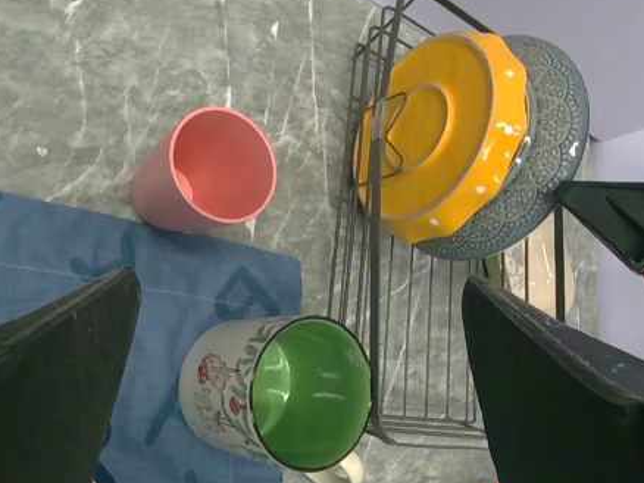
Looking at the image, are the gripper's fingertips to the left or to the right of the pink cup at 208,177? -> Right
Someone wants to drag the pink cup at 208,177 to the grey patterned plate at 524,202. Do they drag it right or left in the picture? -> Right
